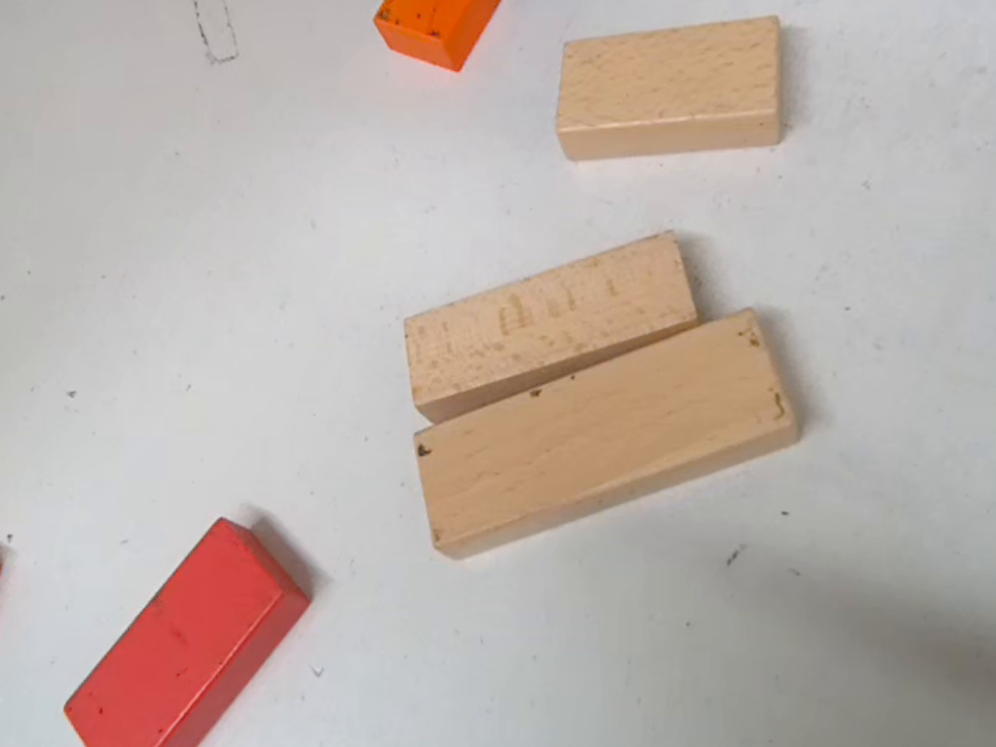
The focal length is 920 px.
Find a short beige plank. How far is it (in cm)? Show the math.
Position in the image: (667, 412)
Endpoints: (425, 496), (777, 374)
Size in pixels = √((777 − 425)² + (496 − 374)²) = 373 px
Physical size ≈ 8.9 cm
Distance = focal length × physical size ÷ size in pixels = 920 × 8.9 ÷ 373 = 22.0 cm
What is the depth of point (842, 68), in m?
0.253
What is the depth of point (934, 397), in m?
0.214
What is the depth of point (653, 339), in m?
0.230
